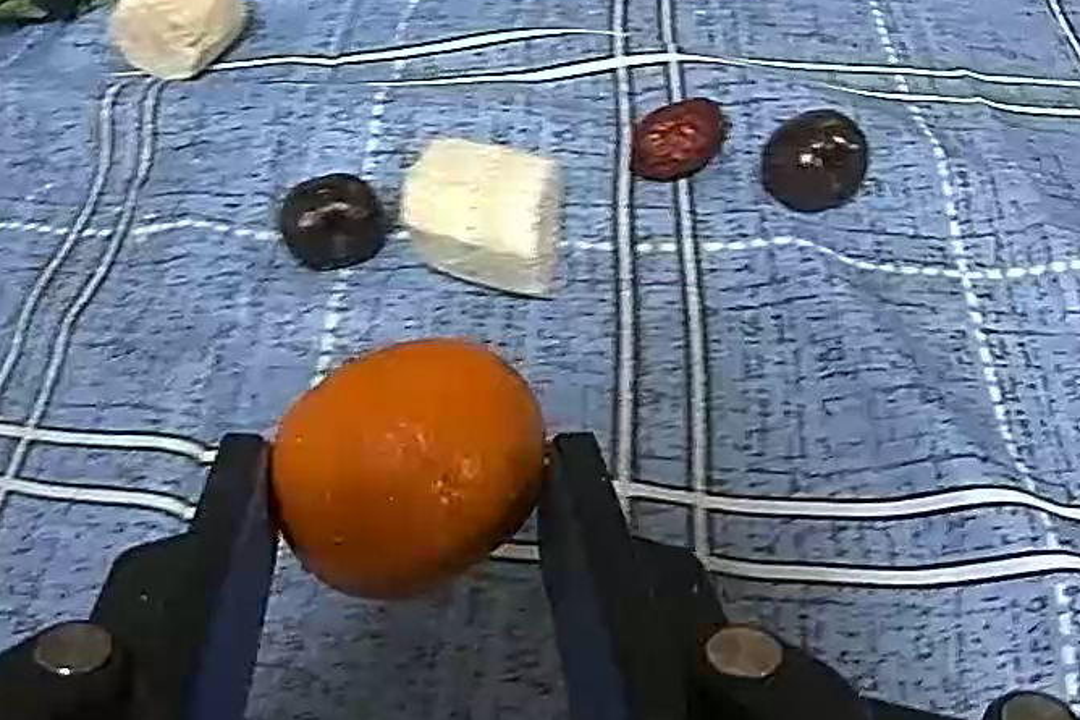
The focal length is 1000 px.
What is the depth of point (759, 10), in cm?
30.5
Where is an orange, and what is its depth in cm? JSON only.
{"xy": [409, 468], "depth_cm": 10.2}
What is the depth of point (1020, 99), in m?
0.254
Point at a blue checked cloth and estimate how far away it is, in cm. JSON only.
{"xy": [980, 185], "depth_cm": 23.1}
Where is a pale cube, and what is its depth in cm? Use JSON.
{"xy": [482, 217], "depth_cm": 22.3}
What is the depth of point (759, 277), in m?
0.224
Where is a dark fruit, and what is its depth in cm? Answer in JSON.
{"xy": [333, 225], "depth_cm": 24.3}
